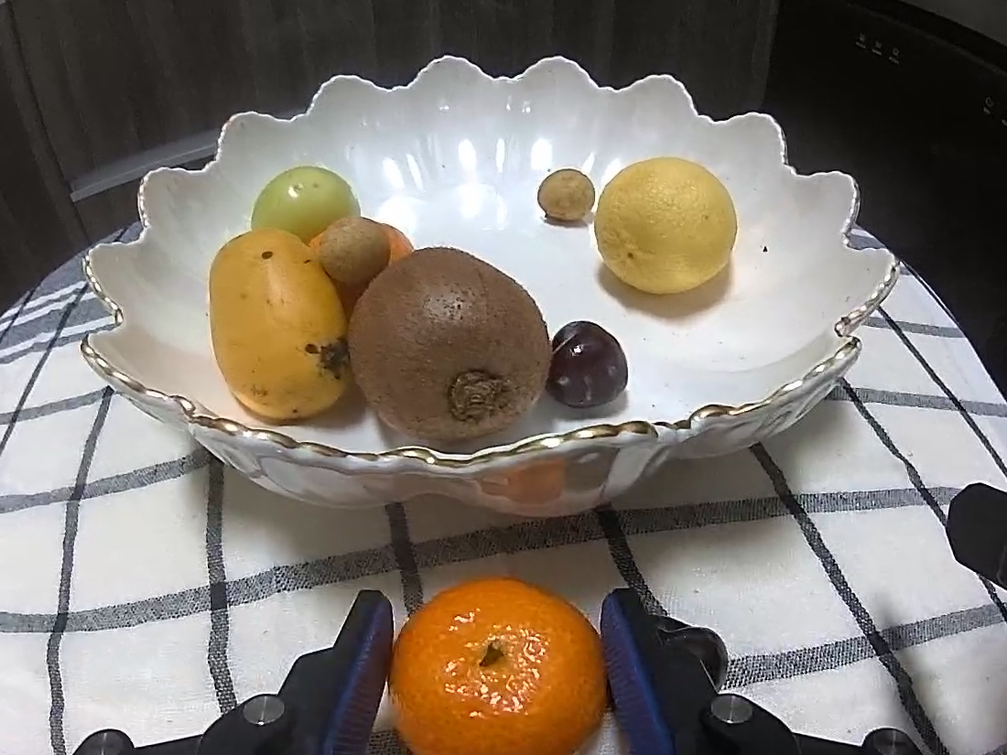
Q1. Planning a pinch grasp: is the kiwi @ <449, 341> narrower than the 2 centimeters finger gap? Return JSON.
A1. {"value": false}

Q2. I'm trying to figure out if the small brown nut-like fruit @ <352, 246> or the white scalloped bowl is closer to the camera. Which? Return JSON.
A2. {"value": "small brown nut-like fruit"}

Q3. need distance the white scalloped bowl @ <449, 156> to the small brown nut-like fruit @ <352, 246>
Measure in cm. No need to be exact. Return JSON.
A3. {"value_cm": 15}

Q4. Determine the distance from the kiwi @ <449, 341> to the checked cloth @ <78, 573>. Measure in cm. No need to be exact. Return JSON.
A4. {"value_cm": 15}

